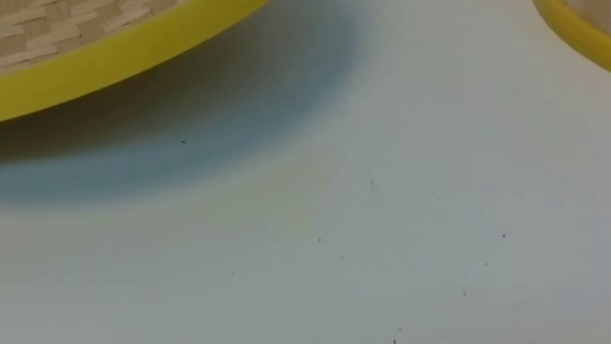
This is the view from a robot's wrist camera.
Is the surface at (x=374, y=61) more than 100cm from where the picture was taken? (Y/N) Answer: N
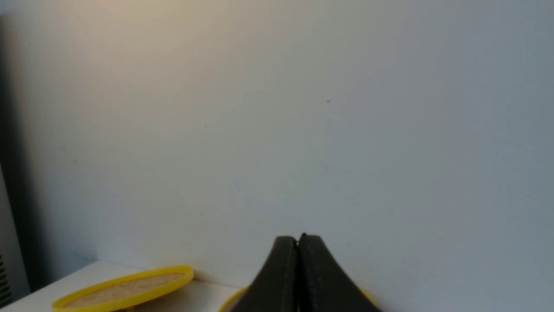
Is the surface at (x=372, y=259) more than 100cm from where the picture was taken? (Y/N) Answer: N
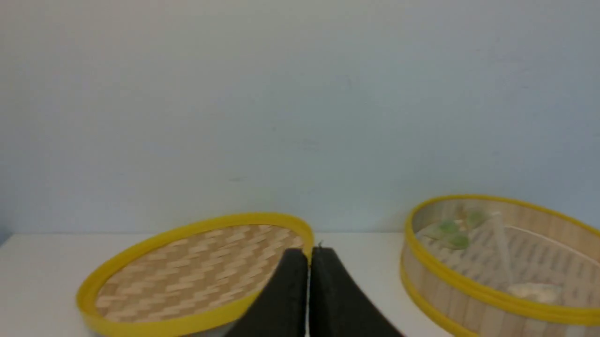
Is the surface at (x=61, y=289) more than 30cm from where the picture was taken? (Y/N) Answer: Y
